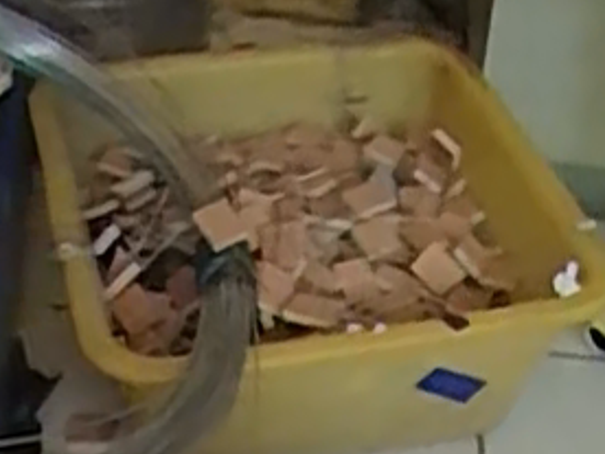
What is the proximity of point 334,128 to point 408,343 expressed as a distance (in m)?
0.249

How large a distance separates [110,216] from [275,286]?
135mm

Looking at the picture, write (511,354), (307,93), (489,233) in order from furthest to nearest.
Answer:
1. (307,93)
2. (489,233)
3. (511,354)

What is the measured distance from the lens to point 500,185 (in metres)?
0.755

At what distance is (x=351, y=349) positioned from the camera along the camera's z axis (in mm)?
602

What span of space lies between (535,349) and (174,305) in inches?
7.48

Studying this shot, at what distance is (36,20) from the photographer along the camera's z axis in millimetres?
729

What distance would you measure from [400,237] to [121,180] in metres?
0.170

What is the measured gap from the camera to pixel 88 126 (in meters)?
0.756

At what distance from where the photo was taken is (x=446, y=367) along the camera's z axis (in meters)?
0.650

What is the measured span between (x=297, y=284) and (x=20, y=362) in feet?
0.594

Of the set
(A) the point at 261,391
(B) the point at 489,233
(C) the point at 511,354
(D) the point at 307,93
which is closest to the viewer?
(A) the point at 261,391

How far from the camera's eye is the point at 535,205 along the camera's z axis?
72.5 cm

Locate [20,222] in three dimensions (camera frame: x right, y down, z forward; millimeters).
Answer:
(-153, -2, 712)

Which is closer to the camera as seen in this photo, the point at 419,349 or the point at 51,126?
the point at 419,349

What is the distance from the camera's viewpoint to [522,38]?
0.800 m

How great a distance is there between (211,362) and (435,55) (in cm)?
31.2

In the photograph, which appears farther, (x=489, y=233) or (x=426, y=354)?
(x=489, y=233)

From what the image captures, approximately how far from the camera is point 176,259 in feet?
2.263

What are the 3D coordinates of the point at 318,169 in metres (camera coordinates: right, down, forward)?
(0.010, -0.033, 0.763)

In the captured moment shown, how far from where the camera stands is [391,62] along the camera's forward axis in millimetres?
815

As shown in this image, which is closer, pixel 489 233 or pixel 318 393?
pixel 318 393

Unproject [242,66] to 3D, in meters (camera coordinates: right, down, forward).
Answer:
(-0.038, -0.100, 0.813)
